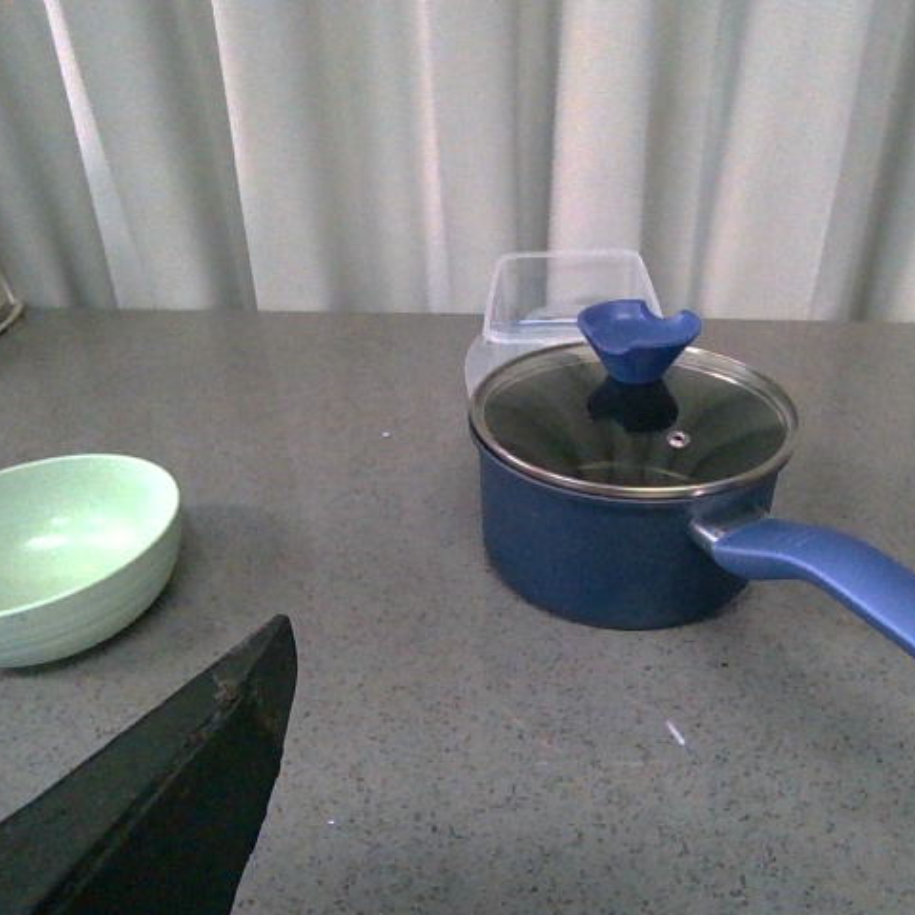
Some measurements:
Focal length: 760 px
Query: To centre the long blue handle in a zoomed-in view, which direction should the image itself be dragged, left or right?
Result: left
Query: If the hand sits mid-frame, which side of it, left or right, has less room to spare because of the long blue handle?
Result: right
